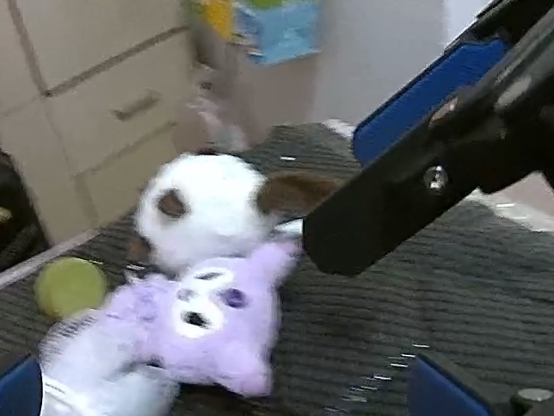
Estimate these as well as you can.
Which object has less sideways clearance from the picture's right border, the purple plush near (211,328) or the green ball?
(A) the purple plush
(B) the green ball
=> A
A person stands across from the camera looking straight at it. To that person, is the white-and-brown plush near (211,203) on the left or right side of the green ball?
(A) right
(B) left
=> B
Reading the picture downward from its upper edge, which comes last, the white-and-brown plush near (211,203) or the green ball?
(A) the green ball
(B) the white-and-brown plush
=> A
